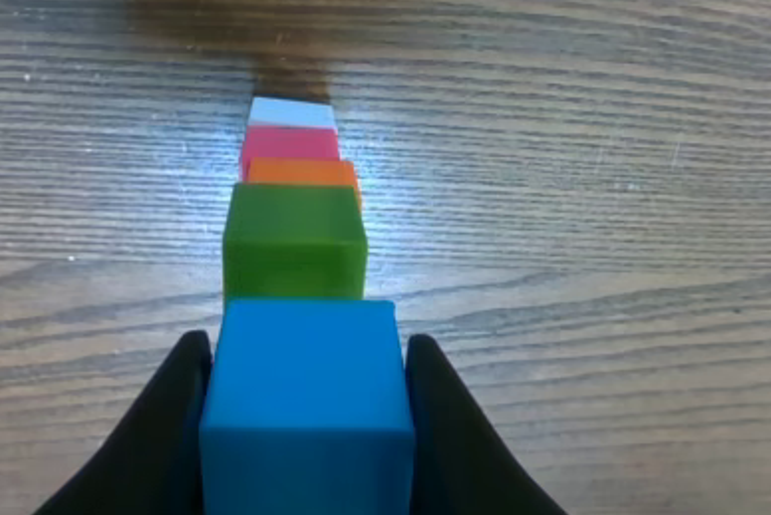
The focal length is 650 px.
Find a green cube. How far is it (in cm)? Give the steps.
Pixel: (295, 241)
Edges: (223, 241), (366, 241)
Apparent span = 366 − 223 = 143 px
True span ≈ 2.8 cm
Distance from the camera = focal length × true span ÷ apparent span = 650 × 2.8 ÷ 143 = 12.7 cm
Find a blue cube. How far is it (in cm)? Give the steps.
Pixel: (308, 440)
Edges: (205, 410), (408, 410)
Apparent span = 408 − 205 = 203 px
True span ≈ 2.5 cm
Distance from the camera = focal length × true span ÷ apparent span = 650 × 2.5 ÷ 203 = 8.0 cm
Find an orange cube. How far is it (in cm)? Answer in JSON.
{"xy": [277, 171], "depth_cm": 15.9}
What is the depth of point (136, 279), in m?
0.232
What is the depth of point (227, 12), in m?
0.202
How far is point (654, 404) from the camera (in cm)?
25.5
